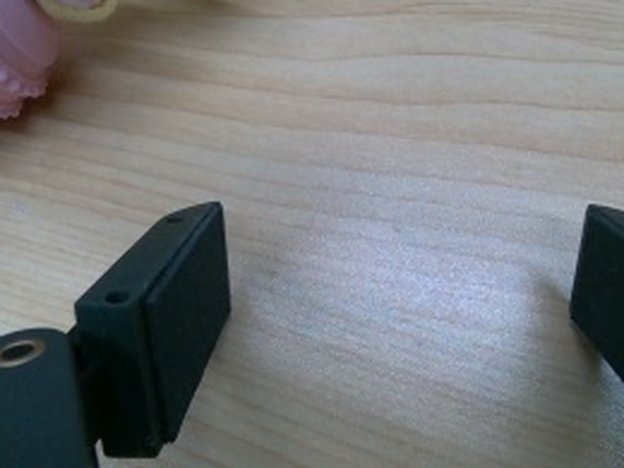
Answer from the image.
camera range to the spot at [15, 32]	4.2 in.
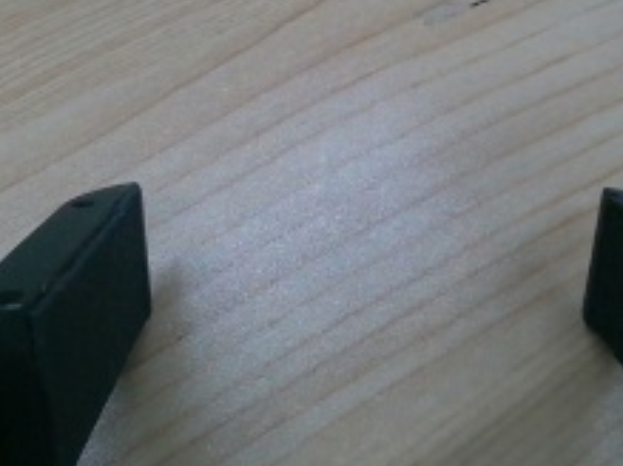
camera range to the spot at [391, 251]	4.4 in.
